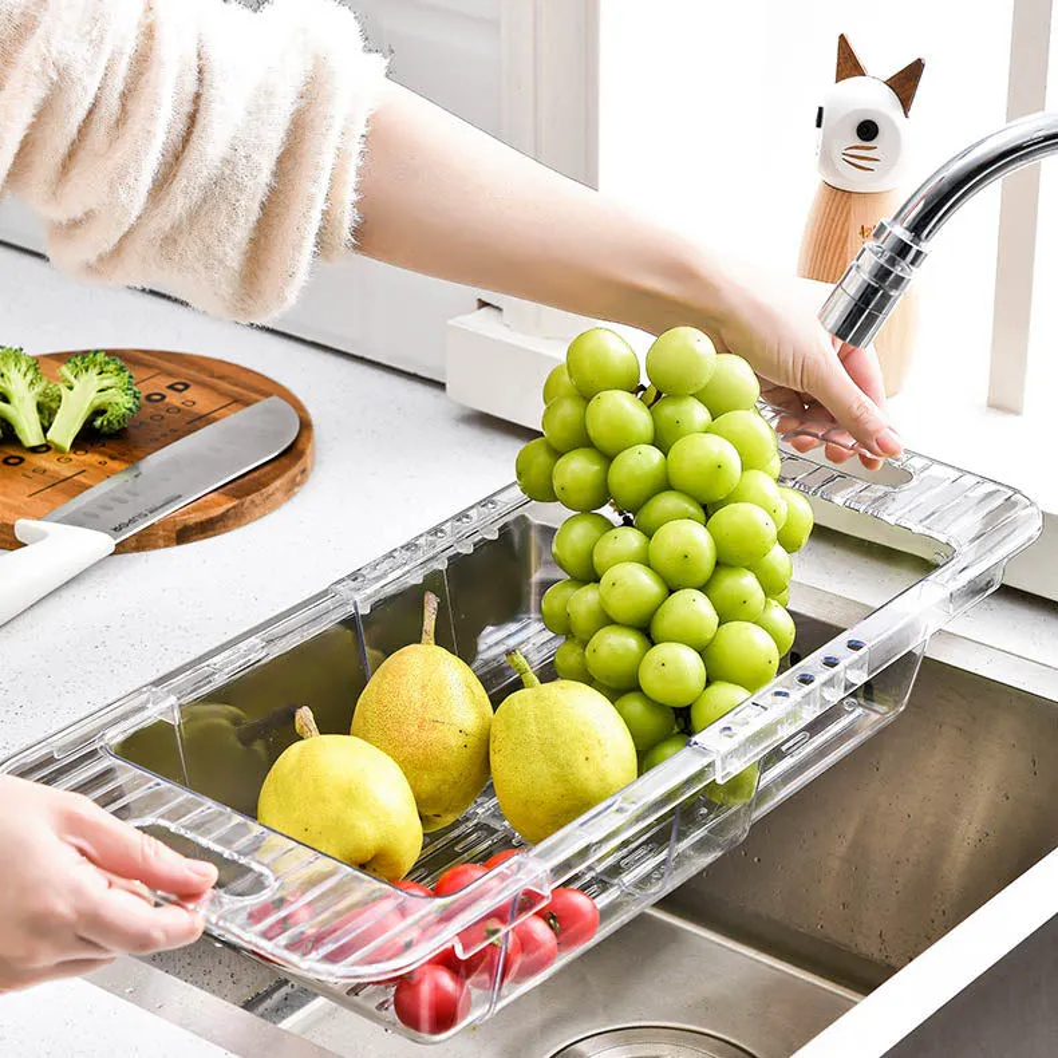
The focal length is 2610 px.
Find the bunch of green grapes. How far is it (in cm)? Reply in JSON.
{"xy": [668, 536], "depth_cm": 110.6}
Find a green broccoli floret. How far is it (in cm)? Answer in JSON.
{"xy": [93, 397], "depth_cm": 154.6}
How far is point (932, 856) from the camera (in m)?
1.32
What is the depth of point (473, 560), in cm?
125.2
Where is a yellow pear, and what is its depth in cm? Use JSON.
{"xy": [430, 723], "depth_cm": 109.8}
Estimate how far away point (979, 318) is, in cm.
161.6
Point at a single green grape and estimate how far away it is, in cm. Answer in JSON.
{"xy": [683, 553], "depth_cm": 110.3}
